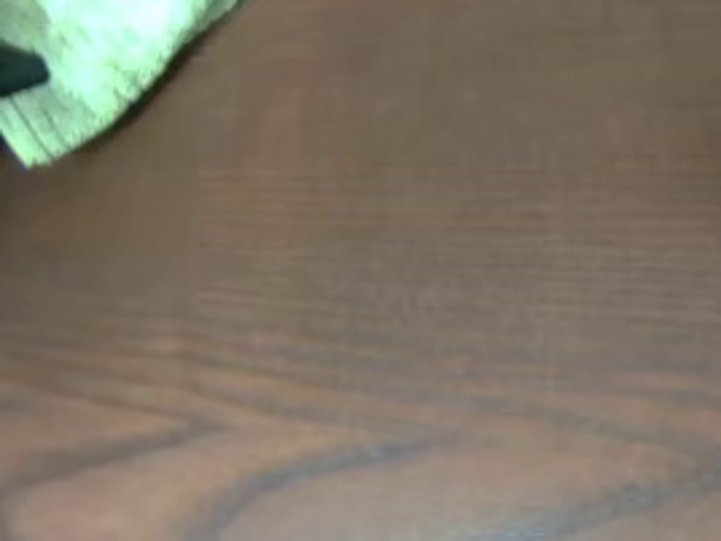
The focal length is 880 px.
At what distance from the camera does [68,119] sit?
1.254ft

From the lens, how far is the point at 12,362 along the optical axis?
389 millimetres

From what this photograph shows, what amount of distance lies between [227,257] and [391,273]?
70mm

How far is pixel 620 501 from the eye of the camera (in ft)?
0.886

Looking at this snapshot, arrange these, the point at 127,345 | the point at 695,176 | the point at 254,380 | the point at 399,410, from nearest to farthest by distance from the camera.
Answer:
1. the point at 695,176
2. the point at 399,410
3. the point at 254,380
4. the point at 127,345

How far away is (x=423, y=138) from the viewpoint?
13.27 inches

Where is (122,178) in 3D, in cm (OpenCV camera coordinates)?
(-9.6, -3.8, 39.2)

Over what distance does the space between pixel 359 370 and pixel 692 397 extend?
11.9 centimetres

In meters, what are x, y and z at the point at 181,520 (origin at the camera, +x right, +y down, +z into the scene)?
(-0.063, 0.092, 0.336)

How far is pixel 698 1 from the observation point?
305mm

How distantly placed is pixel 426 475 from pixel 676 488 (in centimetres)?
8.5

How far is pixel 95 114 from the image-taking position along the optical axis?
0.381m

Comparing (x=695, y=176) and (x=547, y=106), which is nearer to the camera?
(x=695, y=176)

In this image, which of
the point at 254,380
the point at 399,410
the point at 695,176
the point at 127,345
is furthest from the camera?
the point at 127,345

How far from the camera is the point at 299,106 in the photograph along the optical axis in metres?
0.365

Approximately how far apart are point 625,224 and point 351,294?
0.105 m

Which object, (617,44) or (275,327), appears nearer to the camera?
(617,44)

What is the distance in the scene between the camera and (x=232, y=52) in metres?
0.387

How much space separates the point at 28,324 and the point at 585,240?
23.3 centimetres

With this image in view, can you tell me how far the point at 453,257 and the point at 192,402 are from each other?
11.4cm

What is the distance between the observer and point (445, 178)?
32.8cm

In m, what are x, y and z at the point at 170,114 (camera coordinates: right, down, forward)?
(-0.077, -0.065, 0.391)

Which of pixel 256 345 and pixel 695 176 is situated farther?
pixel 256 345
